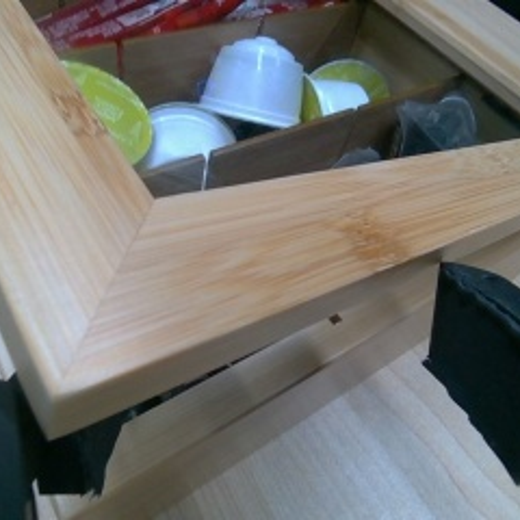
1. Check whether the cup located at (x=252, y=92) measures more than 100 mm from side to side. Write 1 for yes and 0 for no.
0
